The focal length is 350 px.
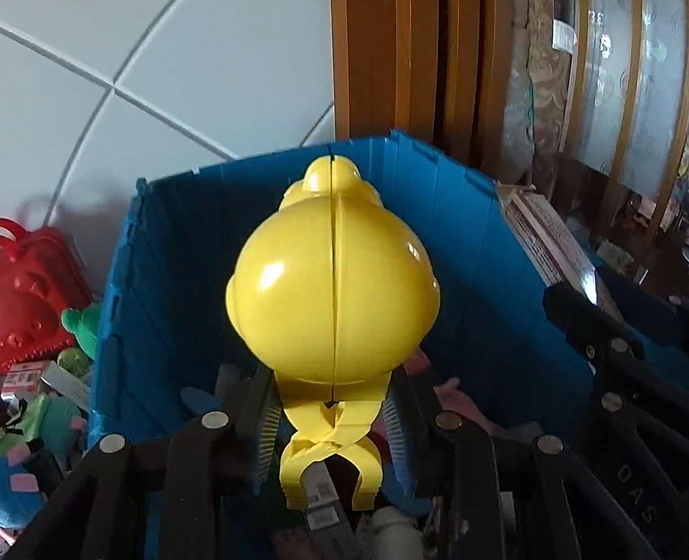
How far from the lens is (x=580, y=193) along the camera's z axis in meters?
1.162

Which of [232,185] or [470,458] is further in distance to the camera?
[232,185]

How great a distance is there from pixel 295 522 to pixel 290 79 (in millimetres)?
732

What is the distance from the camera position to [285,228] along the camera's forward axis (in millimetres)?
74

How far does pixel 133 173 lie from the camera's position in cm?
54.7

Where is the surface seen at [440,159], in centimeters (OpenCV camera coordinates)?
(12.5, -15.3, 41.2)

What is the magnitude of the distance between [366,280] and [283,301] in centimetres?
1.8

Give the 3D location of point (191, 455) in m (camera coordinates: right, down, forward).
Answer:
(-0.033, 0.039, 0.064)

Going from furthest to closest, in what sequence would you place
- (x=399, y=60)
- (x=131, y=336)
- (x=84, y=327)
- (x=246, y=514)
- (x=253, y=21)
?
(x=399, y=60) > (x=253, y=21) > (x=84, y=327) > (x=246, y=514) > (x=131, y=336)

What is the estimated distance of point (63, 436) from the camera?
0.326 metres

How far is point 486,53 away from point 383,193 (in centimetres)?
51.4

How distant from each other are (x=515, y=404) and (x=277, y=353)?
384mm

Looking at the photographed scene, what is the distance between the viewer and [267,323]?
0.247 ft

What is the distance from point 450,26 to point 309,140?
16.51 inches

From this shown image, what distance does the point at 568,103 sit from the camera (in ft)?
2.878

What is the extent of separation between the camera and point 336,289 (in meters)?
0.072

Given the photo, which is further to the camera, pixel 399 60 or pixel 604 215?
pixel 604 215

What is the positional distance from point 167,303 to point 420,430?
31.6 centimetres

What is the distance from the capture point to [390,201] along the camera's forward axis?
1.776 feet

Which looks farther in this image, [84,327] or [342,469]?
[84,327]

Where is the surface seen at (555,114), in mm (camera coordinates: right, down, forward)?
(660, -500, 833)

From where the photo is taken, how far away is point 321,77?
2.107 feet

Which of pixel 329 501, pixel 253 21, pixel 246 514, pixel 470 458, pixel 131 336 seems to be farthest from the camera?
pixel 253 21
